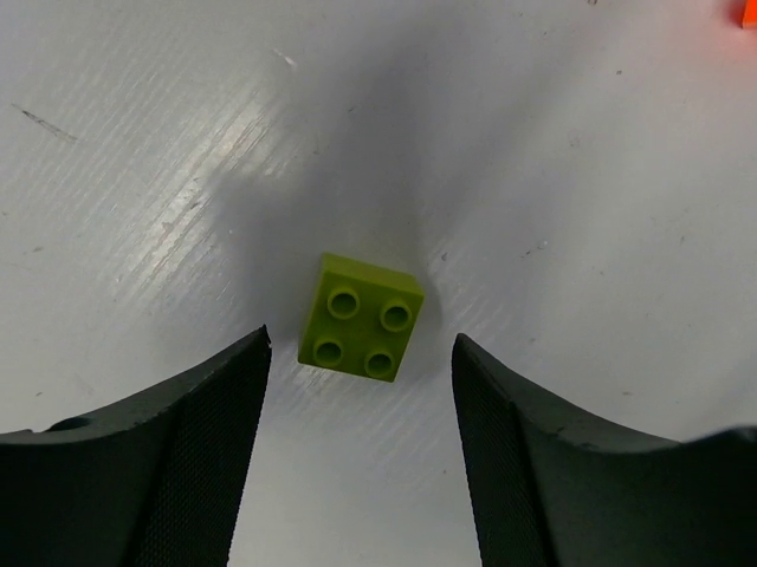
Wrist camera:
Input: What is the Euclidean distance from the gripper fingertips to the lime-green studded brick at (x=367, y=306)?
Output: About 0.7 inches
